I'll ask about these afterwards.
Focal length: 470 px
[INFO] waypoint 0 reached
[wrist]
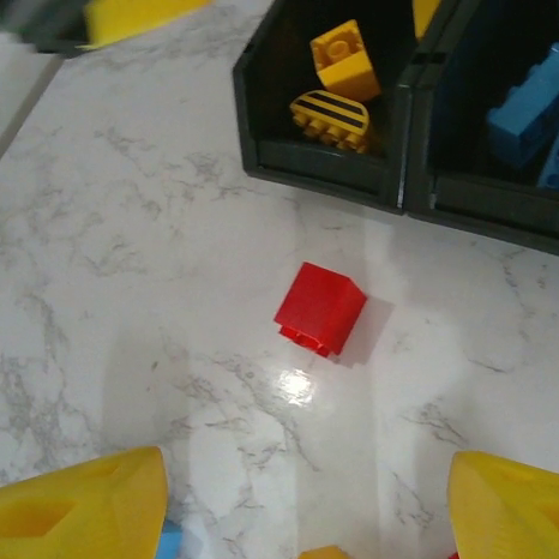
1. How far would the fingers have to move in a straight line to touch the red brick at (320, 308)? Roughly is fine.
6 in
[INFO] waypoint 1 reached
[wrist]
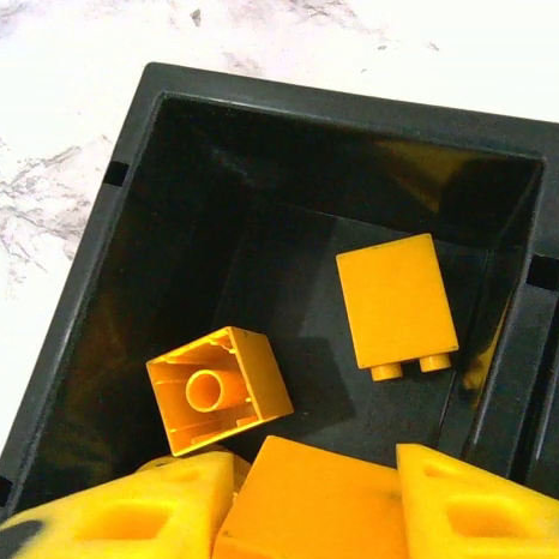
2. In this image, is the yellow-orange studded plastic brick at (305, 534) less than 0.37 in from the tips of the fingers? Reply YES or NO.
NO
